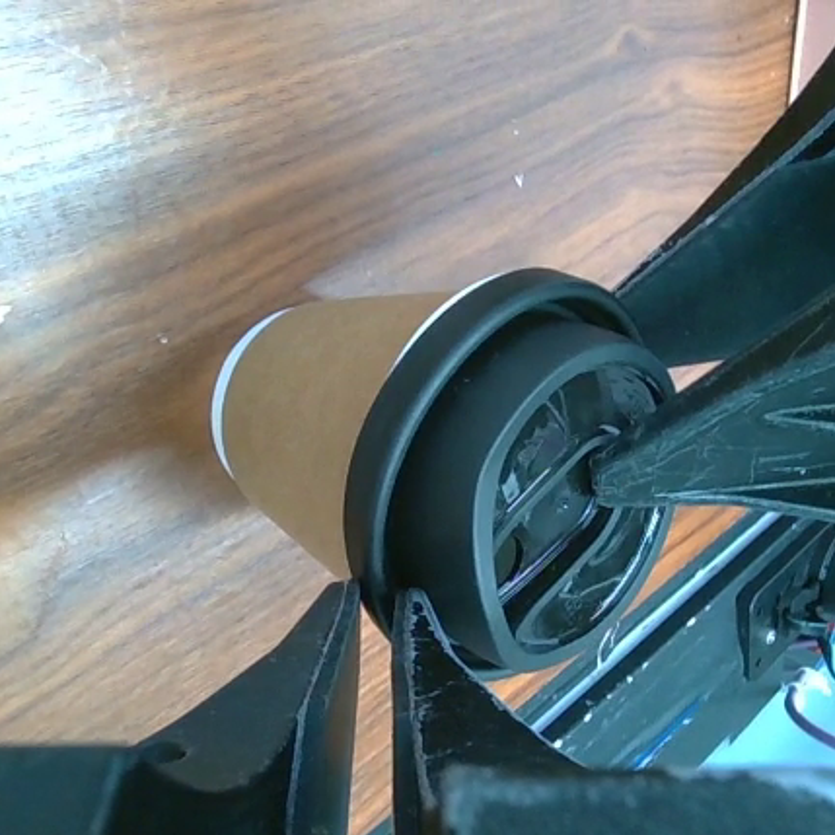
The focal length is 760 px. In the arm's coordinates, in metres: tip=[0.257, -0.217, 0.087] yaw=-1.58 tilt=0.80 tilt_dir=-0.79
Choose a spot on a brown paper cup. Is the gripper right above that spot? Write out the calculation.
Brown paper cup: pixel (300, 380)
Spot straight below the gripper: (373, 598)
Gap right in the image ~ 0.006 m (as if seen from straight overhead; perspective puts the point's pixel left of the landing spot)
Gap up in the image ~ 0.037 m
Image right, in the arm's axes = (cos(yaw), sin(yaw)) = (cos(-1.58), sin(-1.58)) = (-0.009, -1.000)
Image up, in the arm's axes = (-sin(yaw), cos(yaw)) = (1.000, -0.009)
Move = gap right * image right + gap up * image up = 0.006 * (-0.009, -1.000) + 0.037 * (1.000, -0.009) = (0.037, -0.006) m
Target = tip + move = (0.257, -0.217) + (0.037, -0.006) = (0.294, -0.223) m
Length of the move = sqrt(0.037**2 + (-0.006)**2) = 0.037 m
Lined up (within 0.02 m)? 0.037 >= 0.02, so no
